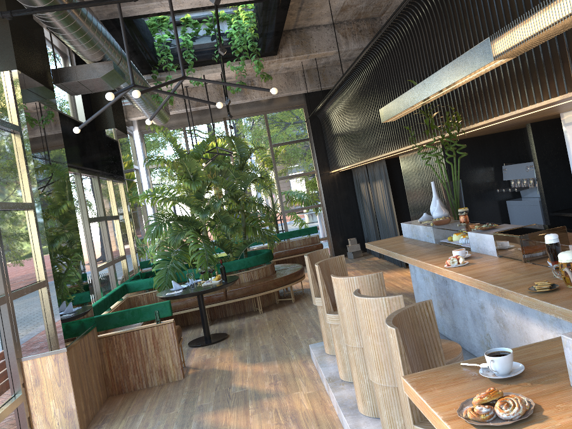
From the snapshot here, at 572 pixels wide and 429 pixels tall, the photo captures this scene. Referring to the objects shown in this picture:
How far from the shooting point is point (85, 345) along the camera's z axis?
5.74 meters

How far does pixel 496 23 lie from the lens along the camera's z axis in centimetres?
435

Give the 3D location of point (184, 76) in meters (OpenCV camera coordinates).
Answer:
(-0.85, -1.16, 4.70)

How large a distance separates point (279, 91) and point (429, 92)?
27.9ft

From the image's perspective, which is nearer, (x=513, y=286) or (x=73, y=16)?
(x=513, y=286)

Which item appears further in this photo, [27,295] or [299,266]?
[299,266]

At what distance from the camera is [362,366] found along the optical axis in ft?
12.8

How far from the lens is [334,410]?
14.9ft

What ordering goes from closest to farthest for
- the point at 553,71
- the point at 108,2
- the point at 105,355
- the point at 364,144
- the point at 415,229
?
the point at 553,71
the point at 108,2
the point at 415,229
the point at 105,355
the point at 364,144

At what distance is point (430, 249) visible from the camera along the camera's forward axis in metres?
4.74

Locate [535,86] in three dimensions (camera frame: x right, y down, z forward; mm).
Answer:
(1837, -939, 3969)

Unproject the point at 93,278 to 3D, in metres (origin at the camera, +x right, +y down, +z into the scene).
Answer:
(-2.64, 0.87, 8.07)

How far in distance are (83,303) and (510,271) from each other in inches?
169

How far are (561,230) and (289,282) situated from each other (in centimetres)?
597

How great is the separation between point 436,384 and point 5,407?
13.5 feet

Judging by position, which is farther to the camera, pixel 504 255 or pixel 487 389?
pixel 504 255

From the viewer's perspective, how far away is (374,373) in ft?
10.3

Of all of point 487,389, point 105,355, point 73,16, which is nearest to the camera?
point 487,389

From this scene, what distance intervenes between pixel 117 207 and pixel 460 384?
26.2ft

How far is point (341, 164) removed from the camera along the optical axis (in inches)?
469

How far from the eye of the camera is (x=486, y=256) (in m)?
3.89

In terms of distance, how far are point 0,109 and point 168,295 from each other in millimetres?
3179

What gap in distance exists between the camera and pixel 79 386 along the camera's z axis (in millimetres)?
5378
